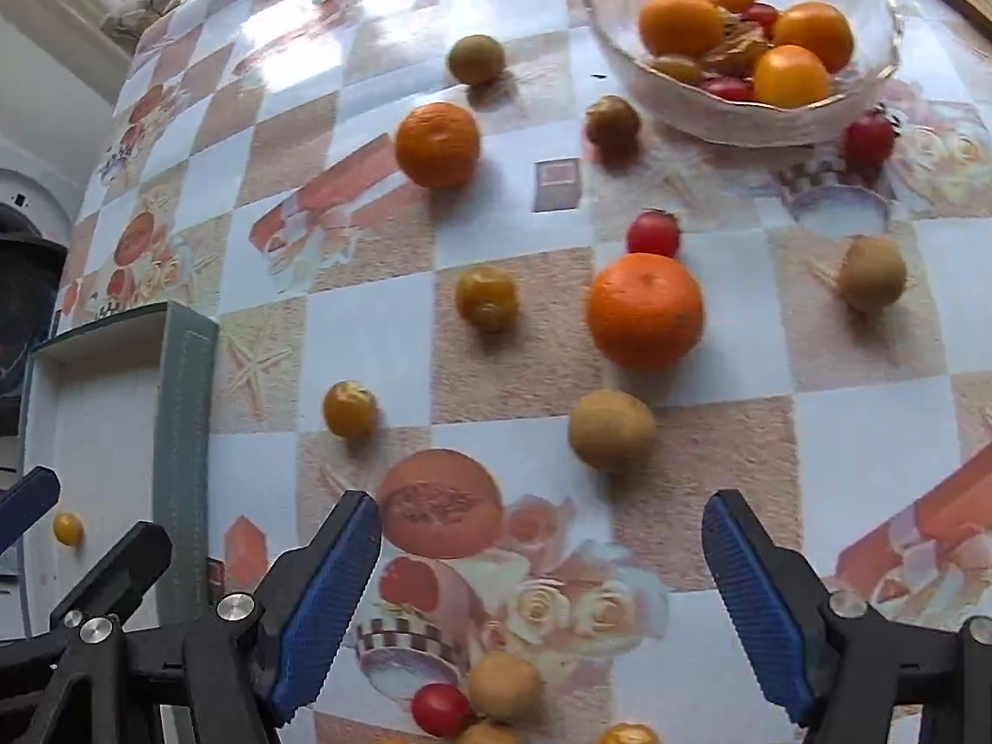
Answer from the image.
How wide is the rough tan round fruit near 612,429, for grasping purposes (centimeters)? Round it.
3

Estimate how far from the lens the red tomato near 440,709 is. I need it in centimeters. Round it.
15

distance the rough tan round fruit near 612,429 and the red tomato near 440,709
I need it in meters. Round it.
0.12

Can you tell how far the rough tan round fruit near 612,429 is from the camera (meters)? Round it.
0.16

